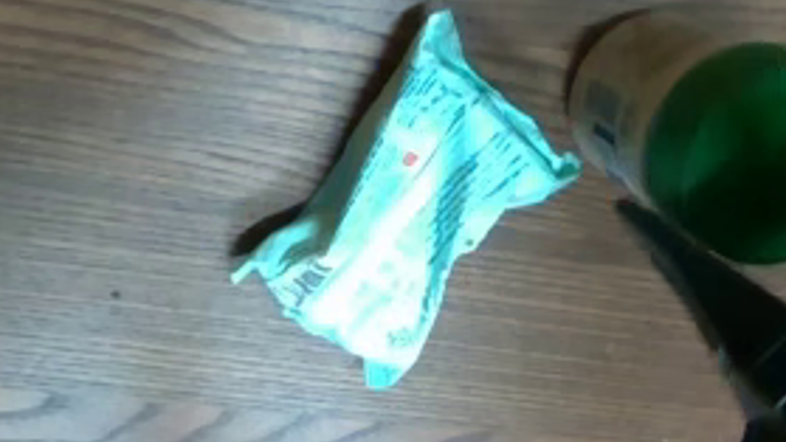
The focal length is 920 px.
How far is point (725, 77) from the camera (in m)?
0.268
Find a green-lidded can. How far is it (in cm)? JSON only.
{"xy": [719, 122], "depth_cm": 26.3}
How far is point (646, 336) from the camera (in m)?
0.384
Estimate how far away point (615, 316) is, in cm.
38.0
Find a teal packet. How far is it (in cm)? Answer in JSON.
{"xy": [449, 159], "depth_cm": 31.2}
